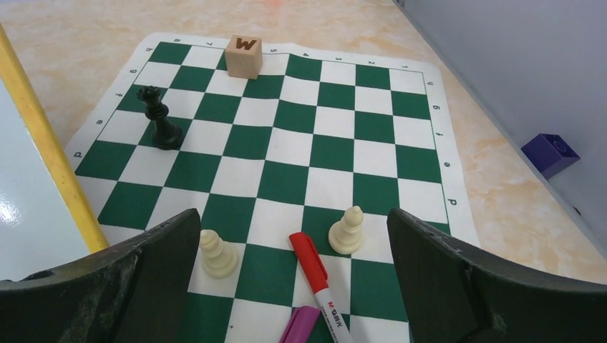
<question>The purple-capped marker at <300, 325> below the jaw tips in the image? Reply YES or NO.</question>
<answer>YES</answer>
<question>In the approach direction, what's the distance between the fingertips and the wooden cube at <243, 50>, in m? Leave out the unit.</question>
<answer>0.205</answer>
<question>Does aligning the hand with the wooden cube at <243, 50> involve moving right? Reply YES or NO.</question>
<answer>NO</answer>
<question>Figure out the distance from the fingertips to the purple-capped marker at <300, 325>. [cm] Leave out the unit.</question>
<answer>7.6</answer>
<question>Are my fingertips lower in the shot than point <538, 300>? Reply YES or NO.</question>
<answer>NO</answer>
